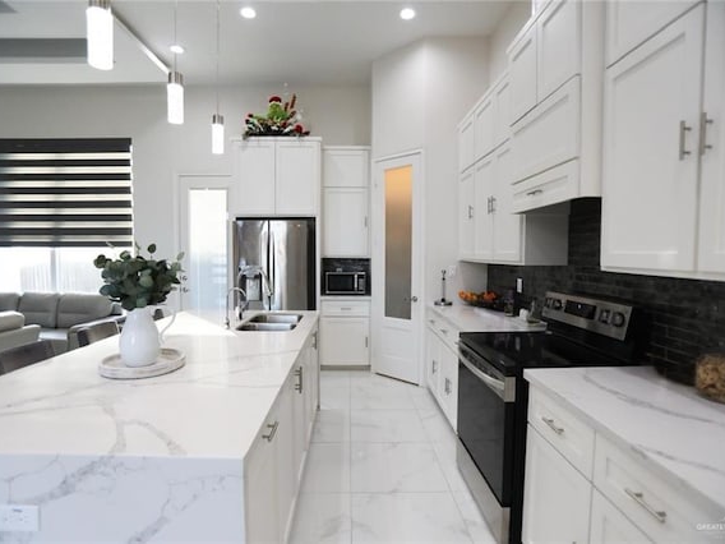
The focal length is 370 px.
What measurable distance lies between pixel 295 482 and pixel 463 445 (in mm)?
1012

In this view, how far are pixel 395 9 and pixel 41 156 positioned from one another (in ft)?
16.5

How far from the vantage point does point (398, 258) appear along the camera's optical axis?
3.96 metres

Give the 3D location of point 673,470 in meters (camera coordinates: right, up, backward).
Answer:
(0.71, -0.46, -0.84)

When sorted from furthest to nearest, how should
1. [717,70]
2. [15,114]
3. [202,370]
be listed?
[15,114] > [202,370] > [717,70]

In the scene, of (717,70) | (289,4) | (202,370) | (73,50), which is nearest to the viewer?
(717,70)

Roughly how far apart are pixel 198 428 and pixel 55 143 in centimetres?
580

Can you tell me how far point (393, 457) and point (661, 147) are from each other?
2.25m

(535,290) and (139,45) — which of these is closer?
(535,290)

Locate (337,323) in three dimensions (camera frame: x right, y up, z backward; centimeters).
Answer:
(-29, -61, -431)

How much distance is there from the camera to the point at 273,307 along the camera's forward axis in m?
4.21

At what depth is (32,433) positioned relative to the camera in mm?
996

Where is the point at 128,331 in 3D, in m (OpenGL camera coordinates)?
(-0.94, -0.24, -1.47)

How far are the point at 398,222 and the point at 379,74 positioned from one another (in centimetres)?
170

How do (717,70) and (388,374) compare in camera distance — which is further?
(388,374)

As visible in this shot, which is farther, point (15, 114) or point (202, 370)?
point (15, 114)

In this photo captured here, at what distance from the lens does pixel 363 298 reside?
4.30m

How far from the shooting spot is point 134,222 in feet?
16.2

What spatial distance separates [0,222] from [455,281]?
20.2 ft

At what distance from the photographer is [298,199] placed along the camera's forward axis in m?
4.27

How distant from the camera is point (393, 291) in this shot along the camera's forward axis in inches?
158

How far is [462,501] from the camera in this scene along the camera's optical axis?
2.06m

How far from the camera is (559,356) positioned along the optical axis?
1.74 meters
